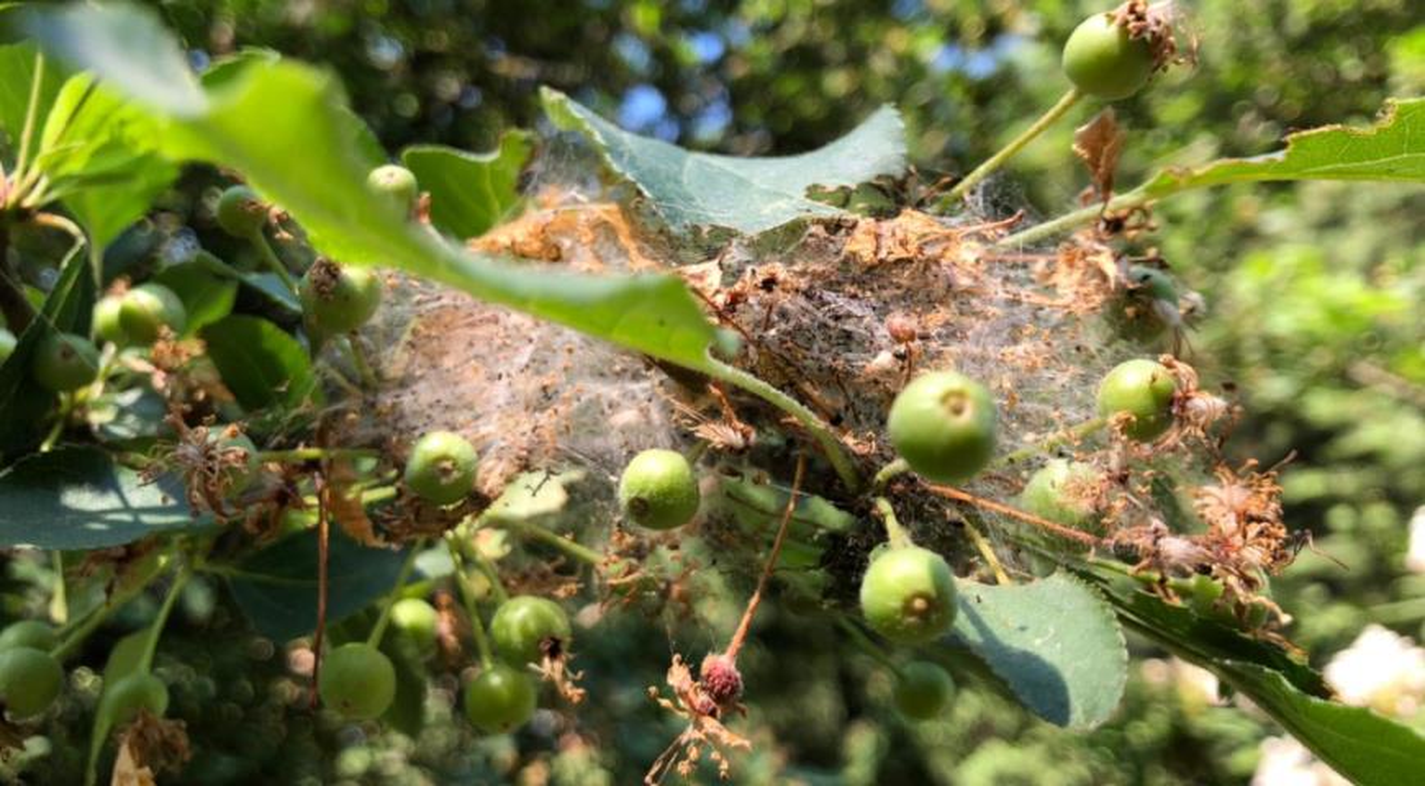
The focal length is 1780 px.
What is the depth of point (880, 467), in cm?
22.1
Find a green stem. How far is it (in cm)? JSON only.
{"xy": [1075, 220], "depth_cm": 23.4}
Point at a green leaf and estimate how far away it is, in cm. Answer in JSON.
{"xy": [737, 177], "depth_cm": 23.0}
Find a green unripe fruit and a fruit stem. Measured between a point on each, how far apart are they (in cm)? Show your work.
Green unripe fruit: pixel (944, 426), depth ≈ 18.3 cm
Fruit stem: pixel (769, 565), depth ≈ 21.7 cm
Difference in the image plane ≈ 2.5 cm
Depth difference = 21.7 − 18.3 = 3.4 cm
Total distance = √(difference in the image plane² + depth difference²) = √(2.5² + 3.4²) = 4.2 cm
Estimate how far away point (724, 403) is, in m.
0.22
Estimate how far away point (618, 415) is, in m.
0.24
